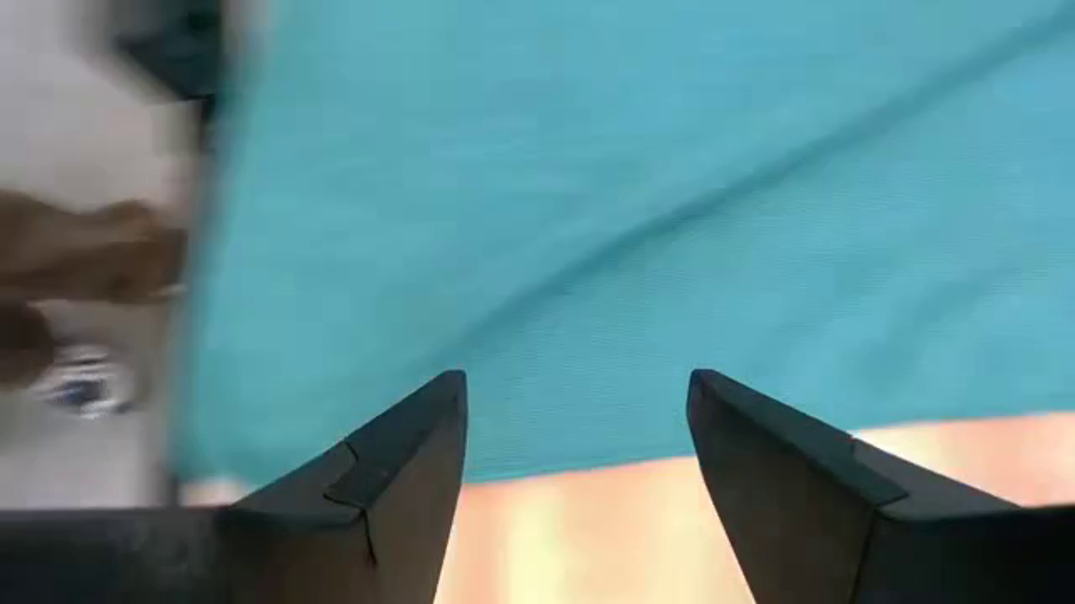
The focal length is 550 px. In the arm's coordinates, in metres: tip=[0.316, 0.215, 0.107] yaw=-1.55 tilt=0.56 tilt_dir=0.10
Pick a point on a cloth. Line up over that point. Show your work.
Cloth: pixel (573, 198)
Where the gripper would land: (573, 405)
Gap right in the picture ≈ 0.001 m
Gap up in the picture ≈ 0.088 m
Picture right, in the arm's axes = (cos(yaw), sin(yaw)) = (cos(-1.55), sin(-1.55)) = (0.021, -1.000)
Picture up, in the arm's axes = (-sin(yaw), cos(yaw)) = (1.000, 0.021)
Move = gap right × picture right + gap up × picture up = 0.001 × (0.021, -1.000) + 0.088 × (1.000, 0.021) = (0.088, 0.001) m
New position = tip + move = (0.316, 0.215) + (0.088, 0.001) = (0.404, 0.216) m
Length of the move = √(0.088² + 0.001²) = 0.088 m
Lined up before the move (within 0.02 m)? 0.088 ≥ 0.02, so no
